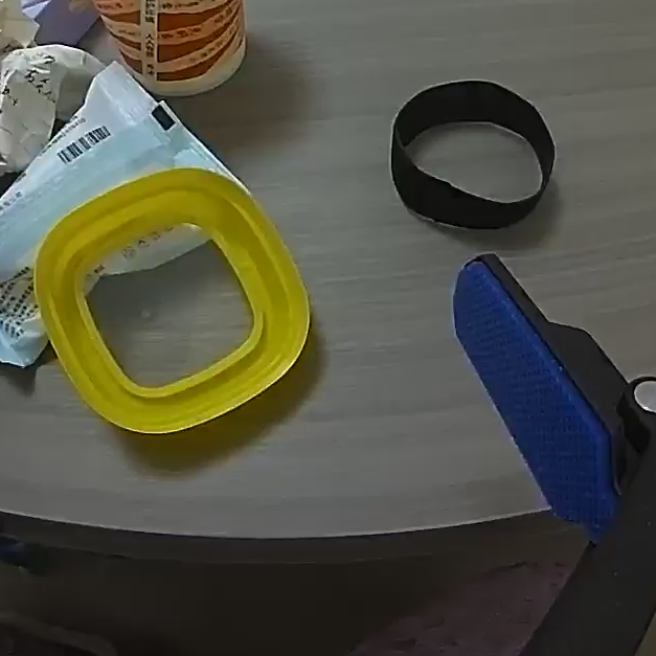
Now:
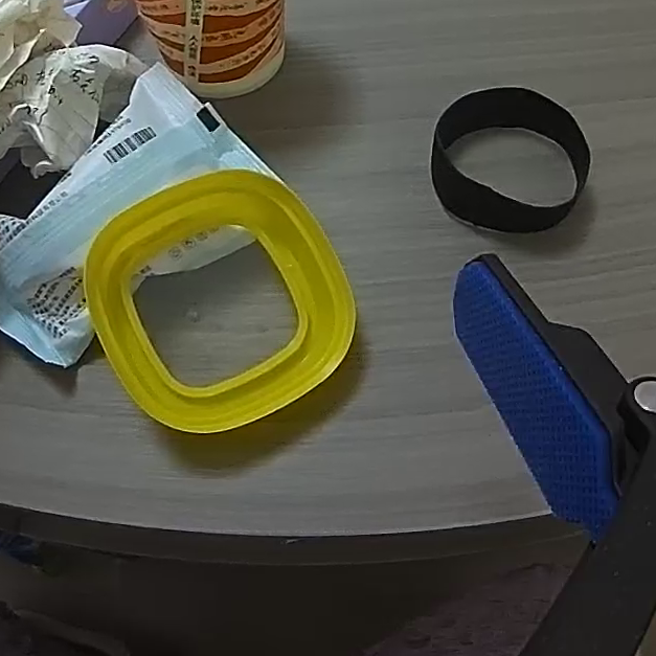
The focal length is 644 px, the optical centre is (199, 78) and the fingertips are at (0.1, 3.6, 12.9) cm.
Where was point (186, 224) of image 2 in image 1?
[140, 223]
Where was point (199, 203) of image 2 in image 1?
[153, 202]
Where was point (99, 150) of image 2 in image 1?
[54, 150]
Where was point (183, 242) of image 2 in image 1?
[137, 241]
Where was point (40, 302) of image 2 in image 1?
out of view
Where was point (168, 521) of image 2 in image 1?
[133, 522]
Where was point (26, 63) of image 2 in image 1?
out of view
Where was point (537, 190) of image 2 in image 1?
[500, 185]
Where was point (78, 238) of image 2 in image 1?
[32, 238]
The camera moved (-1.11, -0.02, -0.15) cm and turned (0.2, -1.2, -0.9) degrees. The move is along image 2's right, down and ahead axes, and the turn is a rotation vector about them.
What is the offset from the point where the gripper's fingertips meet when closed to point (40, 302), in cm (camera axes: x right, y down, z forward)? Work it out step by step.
In image 1: out of view, so can't triangulate
Depth by eye ≈ 20.1 cm
Right of the camera ≈ -5.3 cm
Down from the camera ≈ 7.5 cm
Offset = (right, down, depth) − fingertips = (-5.3, 7.5, 20.1) − (0.1, 3.6, 12.9) = (-5.4, 3.9, 7.2) cm
Between the fingers? no
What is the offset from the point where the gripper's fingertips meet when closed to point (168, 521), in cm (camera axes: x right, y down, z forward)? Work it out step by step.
In image 1: (133, 522)
Lens distortion: too large to triangulate
Depth by eye ≈ 15.3 cm
Right of the camera ≈ -0.9 cm
Down from the camera ≈ 12.8 cm
Offset = (right, down, depth) − fingertips = (-0.9, 12.8, 15.3) − (0.1, 3.6, 12.9) = (-1.0, 9.2, 2.4) cm
Between the fingers? no
